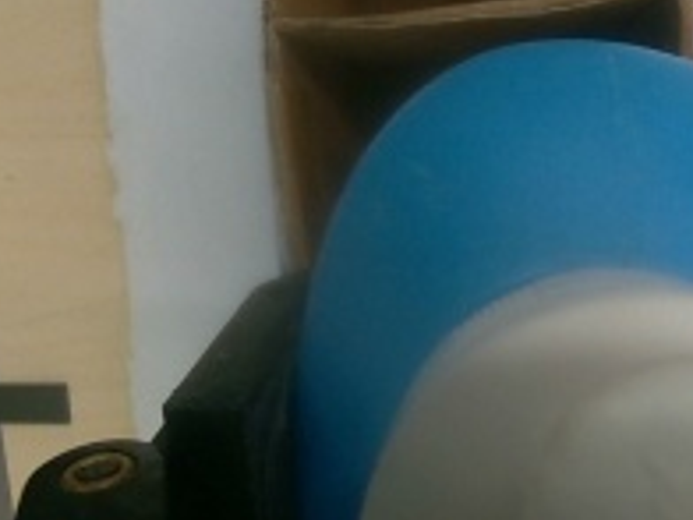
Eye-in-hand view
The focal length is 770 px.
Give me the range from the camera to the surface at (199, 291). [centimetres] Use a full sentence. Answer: Looking through the camera, the surface at (199, 291) is about 38.3 centimetres away.
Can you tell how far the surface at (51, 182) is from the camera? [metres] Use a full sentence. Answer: Measured from the camera, the surface at (51, 182) is 0.400 metres away.
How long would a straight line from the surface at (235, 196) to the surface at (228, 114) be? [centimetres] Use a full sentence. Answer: As the crow flies, the surface at (235, 196) to the surface at (228, 114) is 3.8 centimetres.
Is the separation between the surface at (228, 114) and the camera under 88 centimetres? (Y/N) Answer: Y.
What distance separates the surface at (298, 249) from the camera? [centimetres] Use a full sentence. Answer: The range from the camera to the surface at (298, 249) is 19.3 centimetres.
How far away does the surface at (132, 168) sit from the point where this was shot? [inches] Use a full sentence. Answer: The surface at (132, 168) appears at a camera distance of 15.1 inches.
